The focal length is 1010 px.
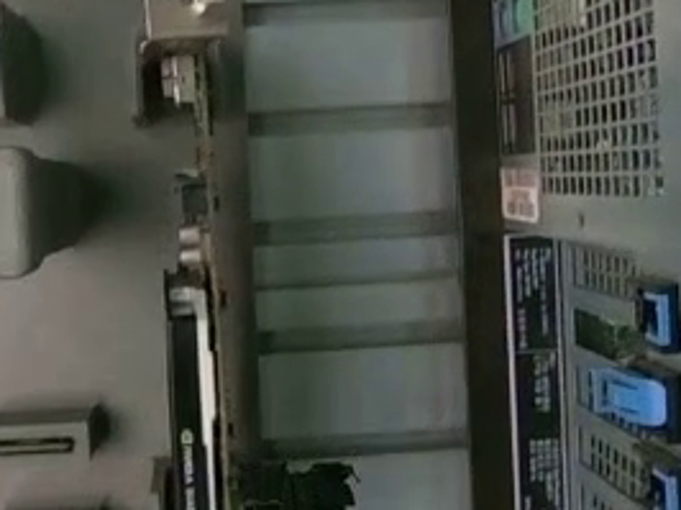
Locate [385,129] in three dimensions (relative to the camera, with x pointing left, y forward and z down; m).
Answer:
(-0.016, 0.369, -0.046)

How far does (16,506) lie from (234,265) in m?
0.12

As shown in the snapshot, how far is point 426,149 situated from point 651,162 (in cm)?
13.8

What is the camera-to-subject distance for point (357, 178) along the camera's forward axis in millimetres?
370

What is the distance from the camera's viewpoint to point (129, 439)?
0.36 m

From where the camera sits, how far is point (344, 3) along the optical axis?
36.4 cm

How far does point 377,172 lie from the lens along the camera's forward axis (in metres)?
0.37

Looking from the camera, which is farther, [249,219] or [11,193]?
[249,219]

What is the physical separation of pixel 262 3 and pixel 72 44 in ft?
0.23

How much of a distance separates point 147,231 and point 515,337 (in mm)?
135

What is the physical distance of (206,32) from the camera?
9.37 inches

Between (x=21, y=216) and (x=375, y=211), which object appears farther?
(x=375, y=211)

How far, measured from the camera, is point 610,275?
27.7cm

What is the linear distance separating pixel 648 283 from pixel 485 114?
0.412 ft

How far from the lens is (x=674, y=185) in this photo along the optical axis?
0.754 feet

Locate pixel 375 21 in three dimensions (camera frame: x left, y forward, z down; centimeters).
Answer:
(-1.2, 36.6, -8.5)

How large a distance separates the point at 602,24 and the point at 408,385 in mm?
163

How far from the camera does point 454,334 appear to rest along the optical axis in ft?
1.24

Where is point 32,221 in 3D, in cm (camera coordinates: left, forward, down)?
(6.9, 21.8, -0.7)

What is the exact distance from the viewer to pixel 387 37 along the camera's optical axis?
1.202 feet
